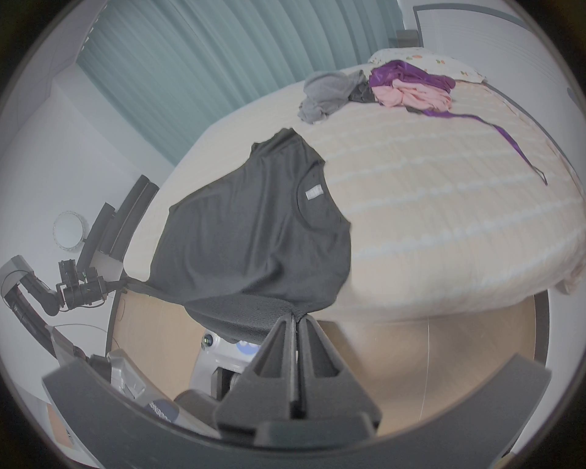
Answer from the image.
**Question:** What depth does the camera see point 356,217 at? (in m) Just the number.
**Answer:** 0.231

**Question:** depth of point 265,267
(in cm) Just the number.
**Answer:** 24.4

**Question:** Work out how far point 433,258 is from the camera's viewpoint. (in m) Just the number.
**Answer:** 0.161

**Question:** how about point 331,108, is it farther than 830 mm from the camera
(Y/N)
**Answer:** N

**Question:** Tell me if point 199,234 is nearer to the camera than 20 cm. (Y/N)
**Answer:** N

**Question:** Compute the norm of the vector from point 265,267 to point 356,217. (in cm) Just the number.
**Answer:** 16.1

